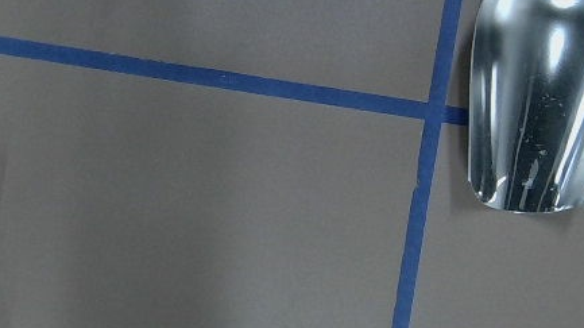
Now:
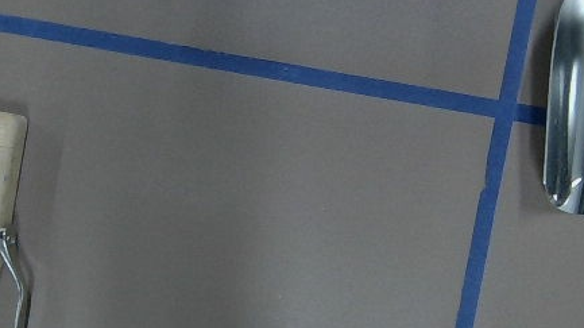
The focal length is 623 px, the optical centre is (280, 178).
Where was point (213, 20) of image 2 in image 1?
[153, 31]
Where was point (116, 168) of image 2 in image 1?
[60, 175]
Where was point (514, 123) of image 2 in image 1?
[443, 124]
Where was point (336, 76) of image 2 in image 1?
[272, 82]
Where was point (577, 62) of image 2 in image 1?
[497, 65]
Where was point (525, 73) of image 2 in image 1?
[452, 77]
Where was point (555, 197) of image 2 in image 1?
[480, 194]
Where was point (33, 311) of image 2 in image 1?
out of view
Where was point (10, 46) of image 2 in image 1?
out of view
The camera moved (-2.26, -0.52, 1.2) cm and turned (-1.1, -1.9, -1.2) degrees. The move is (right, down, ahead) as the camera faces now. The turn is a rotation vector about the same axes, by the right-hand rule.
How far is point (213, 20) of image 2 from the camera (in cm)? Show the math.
Same point in image 1: (153, 31)
Lens distortion: small
Corrected for the turn = (153, 31) rotated by (1.1, 1.9, 1.2) degrees = (177, 17)
Shift in x = 177 - 213 = -36 px
Pixels from centre = 177 - 280 = -103 px
Depth = (focal length · move right - pixels from centre · move ahead) / shift = (623 · (-2.26) - (-103) · 1.2) / (-36) = (-1407.98 - (-123.6)) / (-36) = -1284.38 / (-36) = 35.7 cm
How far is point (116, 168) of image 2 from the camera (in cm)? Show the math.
Same point in image 1: (60, 175)
Lens distortion: small
Corrected for the turn = (60, 175) rotated by (1.1, 1.9, 1.2) degrees = (83, 159)
Shift in x = 83 - 116 = -33 px
Pixels from centre = 83 - 280 = -197 px
Depth = (focal length · move right - pixels from centre · move ahead) / shift = (623 · (-2.26) - (-197) · 1.2) / (-33) = (-1407.98 - (-236.4)) / (-33) = -1171.58 / (-33) = 35.5 cm
